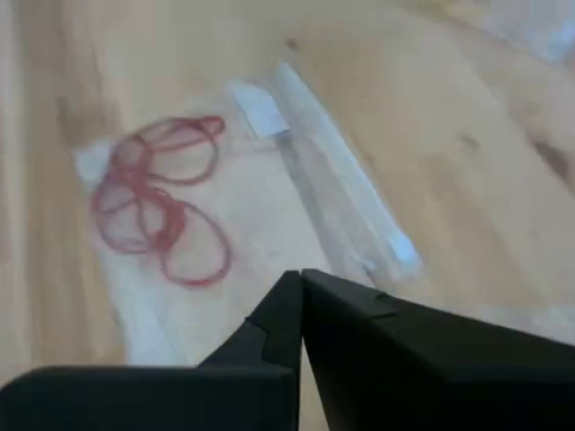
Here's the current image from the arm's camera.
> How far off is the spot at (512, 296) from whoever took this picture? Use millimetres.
196 millimetres.
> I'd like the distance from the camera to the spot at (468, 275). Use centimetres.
20.2 centimetres.
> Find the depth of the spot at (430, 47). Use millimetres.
259 millimetres.
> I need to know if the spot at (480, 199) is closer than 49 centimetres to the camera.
Yep.
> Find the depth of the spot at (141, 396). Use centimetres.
3.4 centimetres.
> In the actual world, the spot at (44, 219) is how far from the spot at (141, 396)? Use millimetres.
249 millimetres.
